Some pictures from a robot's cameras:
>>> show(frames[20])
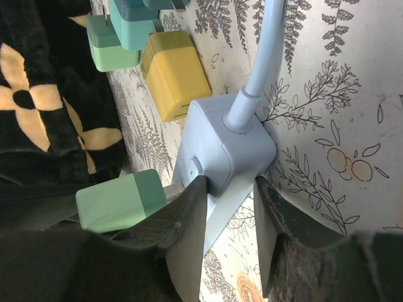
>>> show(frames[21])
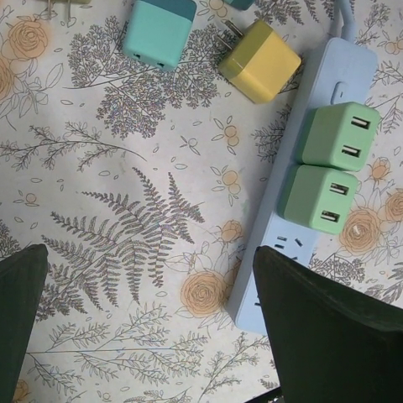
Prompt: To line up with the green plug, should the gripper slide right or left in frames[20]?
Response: left

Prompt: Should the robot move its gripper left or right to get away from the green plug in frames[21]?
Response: left

